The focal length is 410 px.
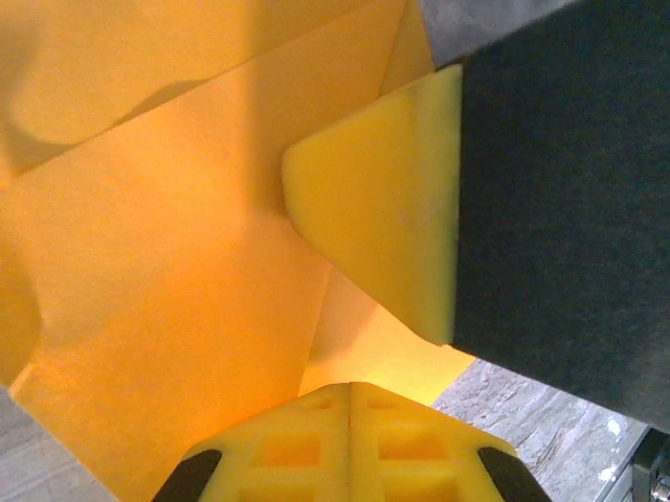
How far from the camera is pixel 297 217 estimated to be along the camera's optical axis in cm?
7.4

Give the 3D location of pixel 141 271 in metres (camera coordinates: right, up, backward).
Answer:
(-0.032, -0.003, -0.067)

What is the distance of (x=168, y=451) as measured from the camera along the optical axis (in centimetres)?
7.7

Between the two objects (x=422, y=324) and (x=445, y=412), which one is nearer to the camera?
(x=422, y=324)

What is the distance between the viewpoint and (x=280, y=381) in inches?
3.42

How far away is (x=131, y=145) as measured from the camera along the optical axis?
0.207 ft

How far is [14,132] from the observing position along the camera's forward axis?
5.5 centimetres

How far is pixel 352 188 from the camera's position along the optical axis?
5.9 centimetres

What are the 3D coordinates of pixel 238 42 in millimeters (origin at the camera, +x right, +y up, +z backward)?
(-17, 35, -69)

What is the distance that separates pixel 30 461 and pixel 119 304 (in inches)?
1.13

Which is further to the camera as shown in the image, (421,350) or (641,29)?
(421,350)

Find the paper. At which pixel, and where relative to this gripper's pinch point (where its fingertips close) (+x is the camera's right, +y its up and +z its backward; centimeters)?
[157, 293], offset (-3.2, 2.8, 2.4)

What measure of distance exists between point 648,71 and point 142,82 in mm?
64

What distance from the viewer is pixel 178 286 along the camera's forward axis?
0.071m

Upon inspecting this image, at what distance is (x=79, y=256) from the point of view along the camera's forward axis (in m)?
0.061

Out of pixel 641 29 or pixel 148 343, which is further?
pixel 148 343

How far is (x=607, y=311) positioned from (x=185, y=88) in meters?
0.067

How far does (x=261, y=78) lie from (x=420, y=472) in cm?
6.8
